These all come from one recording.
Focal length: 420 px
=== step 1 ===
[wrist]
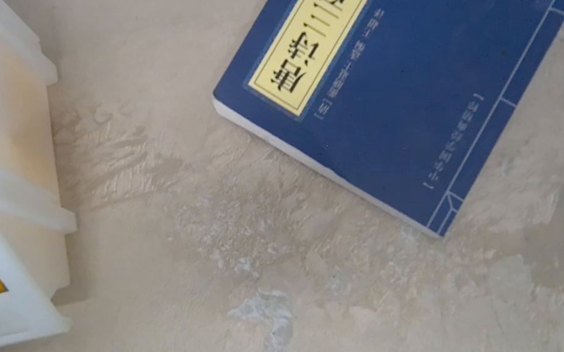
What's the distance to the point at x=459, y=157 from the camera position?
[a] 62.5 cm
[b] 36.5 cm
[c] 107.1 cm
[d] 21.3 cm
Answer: [d]
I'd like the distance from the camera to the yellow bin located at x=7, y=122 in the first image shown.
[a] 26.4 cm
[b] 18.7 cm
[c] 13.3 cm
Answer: [b]
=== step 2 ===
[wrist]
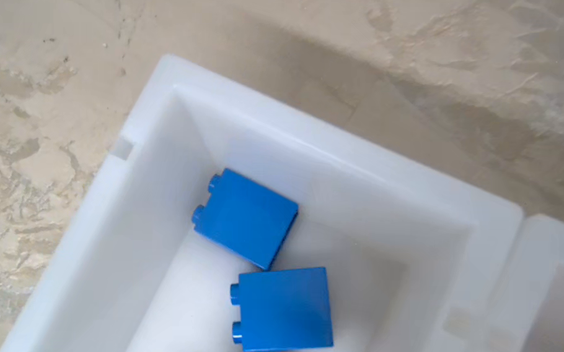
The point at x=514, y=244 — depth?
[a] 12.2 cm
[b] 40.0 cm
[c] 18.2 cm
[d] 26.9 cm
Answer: [a]
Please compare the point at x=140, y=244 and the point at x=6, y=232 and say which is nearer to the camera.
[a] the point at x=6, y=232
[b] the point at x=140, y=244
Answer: [b]
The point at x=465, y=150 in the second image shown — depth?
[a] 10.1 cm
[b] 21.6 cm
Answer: [b]
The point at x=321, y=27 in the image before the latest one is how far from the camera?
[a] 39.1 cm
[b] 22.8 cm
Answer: [b]
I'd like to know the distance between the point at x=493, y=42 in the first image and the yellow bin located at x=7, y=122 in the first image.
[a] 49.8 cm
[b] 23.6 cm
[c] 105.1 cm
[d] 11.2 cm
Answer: [b]
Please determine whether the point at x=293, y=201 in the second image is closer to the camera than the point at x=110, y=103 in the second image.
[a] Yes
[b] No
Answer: [a]
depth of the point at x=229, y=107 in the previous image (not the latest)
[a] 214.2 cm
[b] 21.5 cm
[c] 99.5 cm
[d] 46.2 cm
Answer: [b]
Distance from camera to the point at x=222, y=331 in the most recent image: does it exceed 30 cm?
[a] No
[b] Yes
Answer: [a]
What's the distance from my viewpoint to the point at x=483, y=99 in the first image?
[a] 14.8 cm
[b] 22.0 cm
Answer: [b]
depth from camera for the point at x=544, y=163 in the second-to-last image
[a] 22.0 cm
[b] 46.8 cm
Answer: [a]
